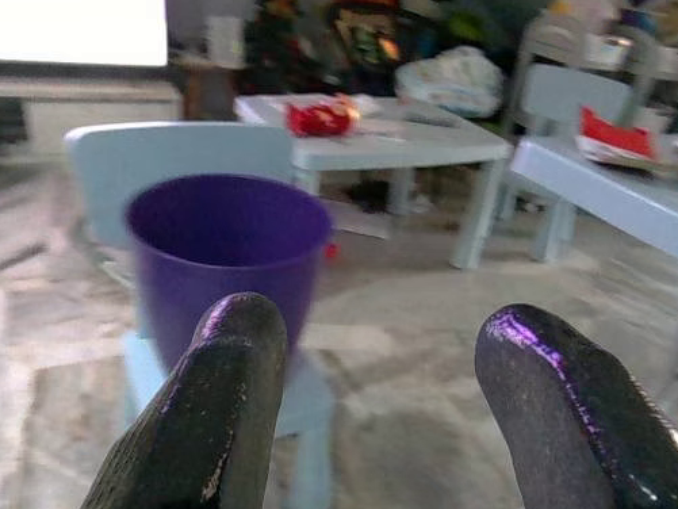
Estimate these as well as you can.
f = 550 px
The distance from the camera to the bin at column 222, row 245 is 893 mm.
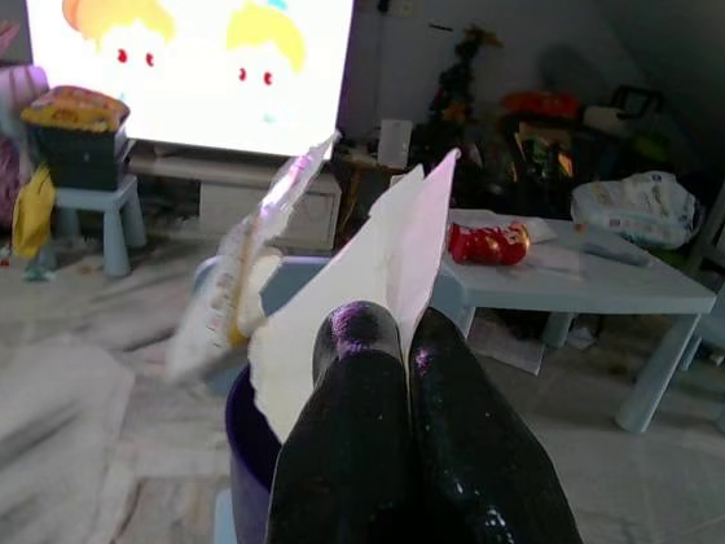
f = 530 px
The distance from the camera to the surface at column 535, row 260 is 1304 mm.
